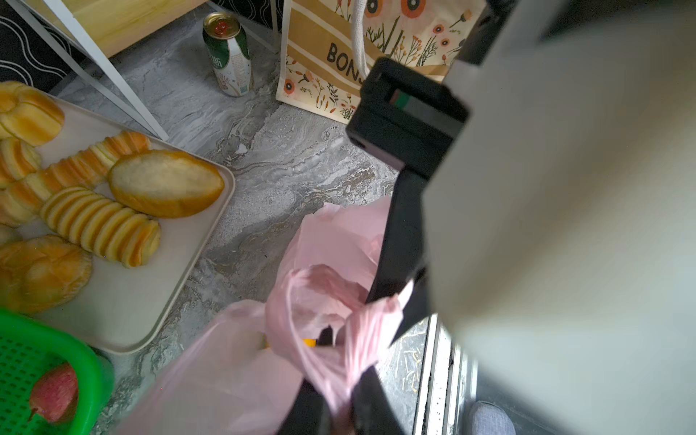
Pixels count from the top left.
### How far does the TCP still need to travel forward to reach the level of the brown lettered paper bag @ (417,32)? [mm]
Approx. 285 millimeters.

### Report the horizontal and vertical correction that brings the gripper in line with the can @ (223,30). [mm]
The move is 177 millimeters to the left and 142 millimeters up.

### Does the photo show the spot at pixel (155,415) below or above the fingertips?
In the photo, the spot at pixel (155,415) is below the fingertips.

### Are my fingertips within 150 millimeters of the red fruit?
no

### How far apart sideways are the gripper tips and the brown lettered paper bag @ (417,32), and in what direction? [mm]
Approximately 95 millimeters to the right.

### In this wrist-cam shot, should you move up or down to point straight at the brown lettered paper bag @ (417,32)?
I'd say up.

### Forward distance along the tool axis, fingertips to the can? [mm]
Roughly 387 millimeters ahead of the tips.

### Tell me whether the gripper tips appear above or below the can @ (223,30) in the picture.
The gripper tips appear below the can @ (223,30) in the picture.

